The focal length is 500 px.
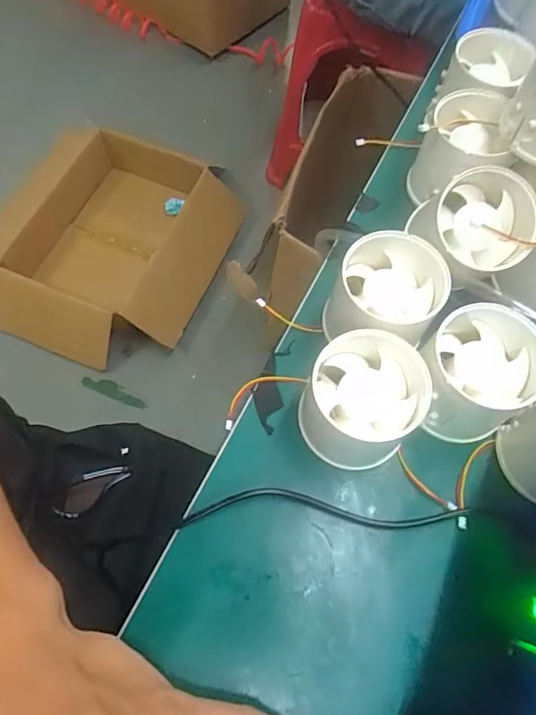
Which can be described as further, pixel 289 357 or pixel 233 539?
pixel 289 357

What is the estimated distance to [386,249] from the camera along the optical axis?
25.6cm

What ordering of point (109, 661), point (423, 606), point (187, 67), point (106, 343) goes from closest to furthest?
1. point (109, 661)
2. point (423, 606)
3. point (106, 343)
4. point (187, 67)

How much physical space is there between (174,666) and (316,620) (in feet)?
0.21

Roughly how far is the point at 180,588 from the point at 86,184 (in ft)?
3.83

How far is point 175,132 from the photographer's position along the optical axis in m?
1.50

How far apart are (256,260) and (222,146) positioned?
0.81 metres

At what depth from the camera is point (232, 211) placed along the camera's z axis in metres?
1.04

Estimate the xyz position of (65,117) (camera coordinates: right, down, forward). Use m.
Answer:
(-0.627, -0.743, 1.552)

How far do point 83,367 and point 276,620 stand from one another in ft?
2.93

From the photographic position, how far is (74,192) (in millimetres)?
1184

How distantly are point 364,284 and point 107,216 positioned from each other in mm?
1054

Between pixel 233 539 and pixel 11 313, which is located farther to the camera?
pixel 11 313

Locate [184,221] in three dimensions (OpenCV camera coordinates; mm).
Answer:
(-184, -301, 1111)

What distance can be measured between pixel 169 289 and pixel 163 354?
0.13 metres

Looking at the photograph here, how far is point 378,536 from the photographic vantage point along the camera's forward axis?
0.790ft

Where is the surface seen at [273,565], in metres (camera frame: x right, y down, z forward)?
(0.003, 0.097, 0.234)

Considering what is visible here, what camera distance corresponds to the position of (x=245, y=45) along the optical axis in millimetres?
1437

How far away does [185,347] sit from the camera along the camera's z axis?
1051 millimetres

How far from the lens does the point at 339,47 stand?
3.040 ft

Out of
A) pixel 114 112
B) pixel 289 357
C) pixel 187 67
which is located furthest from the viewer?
pixel 114 112

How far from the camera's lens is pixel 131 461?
0.42 m

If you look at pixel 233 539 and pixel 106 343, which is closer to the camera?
pixel 233 539
